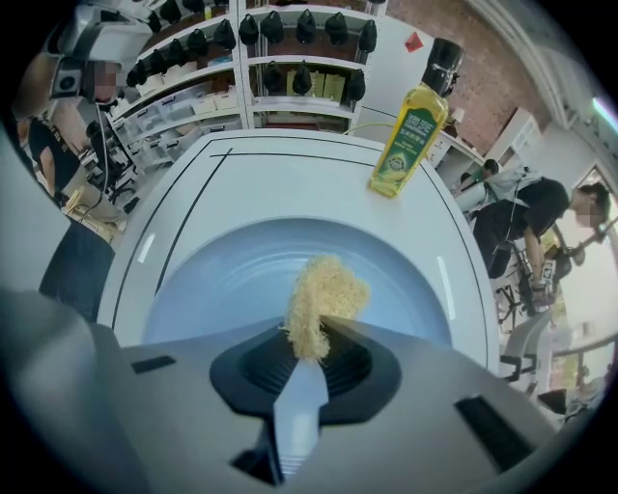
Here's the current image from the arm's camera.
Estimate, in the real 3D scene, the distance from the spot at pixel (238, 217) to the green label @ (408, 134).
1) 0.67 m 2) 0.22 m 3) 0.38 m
2
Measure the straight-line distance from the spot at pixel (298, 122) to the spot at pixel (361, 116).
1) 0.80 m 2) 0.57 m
1
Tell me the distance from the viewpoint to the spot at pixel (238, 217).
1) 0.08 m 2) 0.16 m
2
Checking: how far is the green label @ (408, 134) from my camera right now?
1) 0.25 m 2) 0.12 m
2
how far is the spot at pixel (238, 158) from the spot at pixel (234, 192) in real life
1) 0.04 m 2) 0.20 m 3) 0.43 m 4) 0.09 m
4
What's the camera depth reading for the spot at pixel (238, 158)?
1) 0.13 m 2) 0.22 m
2
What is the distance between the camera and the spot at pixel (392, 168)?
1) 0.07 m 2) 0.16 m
2
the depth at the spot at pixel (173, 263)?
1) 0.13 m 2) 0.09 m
1
